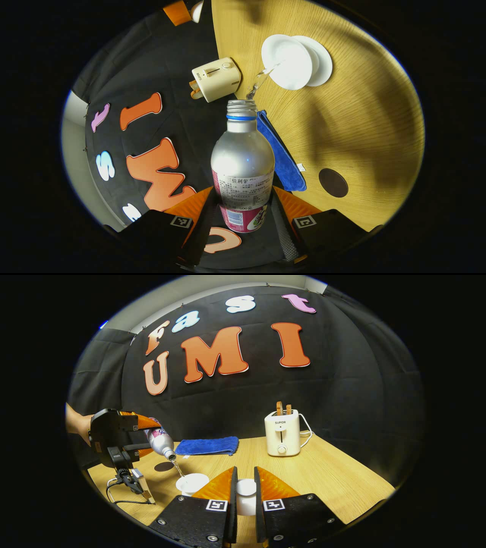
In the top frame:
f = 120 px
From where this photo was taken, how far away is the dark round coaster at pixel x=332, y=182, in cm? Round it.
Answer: 17 cm
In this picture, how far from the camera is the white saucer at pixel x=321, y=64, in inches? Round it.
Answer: 3 in
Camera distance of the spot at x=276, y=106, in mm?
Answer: 281 mm
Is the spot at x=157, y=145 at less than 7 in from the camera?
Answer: no
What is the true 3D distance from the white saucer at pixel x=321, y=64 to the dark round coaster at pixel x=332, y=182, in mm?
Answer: 226 mm
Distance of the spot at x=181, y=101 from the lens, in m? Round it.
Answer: 0.43 m
